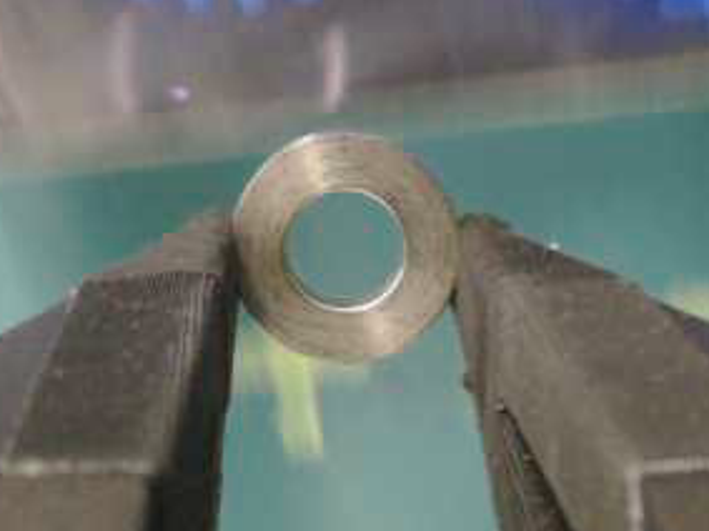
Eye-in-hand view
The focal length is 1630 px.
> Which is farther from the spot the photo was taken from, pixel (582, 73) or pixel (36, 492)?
pixel (582, 73)
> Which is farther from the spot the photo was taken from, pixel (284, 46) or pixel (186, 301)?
pixel (284, 46)
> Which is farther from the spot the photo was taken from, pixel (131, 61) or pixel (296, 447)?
pixel (296, 447)
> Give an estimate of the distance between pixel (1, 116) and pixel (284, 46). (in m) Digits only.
0.040
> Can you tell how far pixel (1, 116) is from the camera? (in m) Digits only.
0.220
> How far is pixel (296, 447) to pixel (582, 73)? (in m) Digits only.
0.073
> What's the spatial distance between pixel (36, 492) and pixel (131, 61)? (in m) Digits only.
0.138
